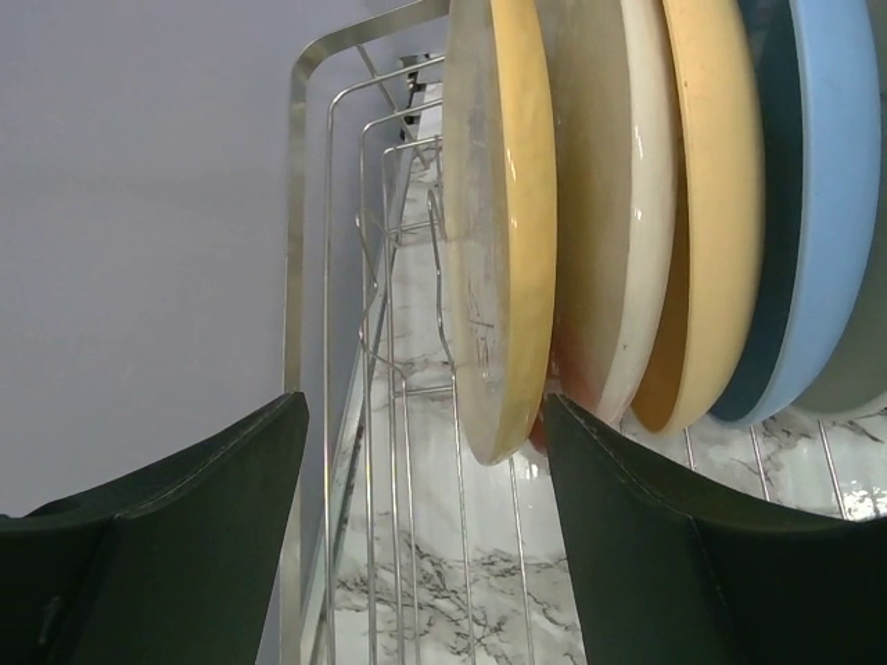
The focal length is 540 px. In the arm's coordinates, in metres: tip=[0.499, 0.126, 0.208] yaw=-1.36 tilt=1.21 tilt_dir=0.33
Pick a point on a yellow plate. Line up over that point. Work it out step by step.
Yellow plate: pixel (501, 197)
Going straight down, the gripper lands at: (484, 438)
Offset right in the picture ≈ 0.026 m
Offset up in the picture ≈ 0.055 m
Picture right, in the arm's axes = (cos(yaw), sin(yaw)) = (cos(-1.36), sin(-1.36)) = (0.209, -0.978)
Picture up, in the arm's axes = (-sin(yaw), cos(yaw)) = (0.978, 0.209)
Move = offset right × picture right + offset up × picture up = 0.026 × (0.209, -0.978) + 0.055 × (0.978, 0.209) = (0.059, -0.014) m
New position = tip + move = (0.499, 0.126) + (0.059, -0.014) = (0.558, 0.112) m
Distance to move = √(0.059² + (-0.014)²) = 0.061 m
Lined up before the move (within 0.02 m)? 0.061 ≥ 0.02, so no
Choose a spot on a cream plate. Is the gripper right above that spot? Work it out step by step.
Cream plate: pixel (617, 121)
Going straight down, the gripper lands at: (484, 438)
Offset right in the picture ≈ 0.058 m
Offset up in the picture ≈ 0.066 m
Picture right, in the arm's axes = (cos(yaw), sin(yaw)) = (cos(-1.36), sin(-1.36)) = (0.209, -0.978)
Picture up, in the arm's axes = (-sin(yaw), cos(yaw)) = (0.978, 0.209)
Move = offset right × picture right + offset up × picture up = 0.058 × (0.209, -0.978) + 0.066 × (0.978, 0.209) = (0.077, -0.043) m
New position = tip + move = (0.499, 0.126) + (0.077, -0.043) = (0.576, 0.083) m
Distance to move = √(0.077² + (-0.043)²) = 0.088 m
Lined up (within 0.02 m)? 0.088 ≥ 0.02, so no
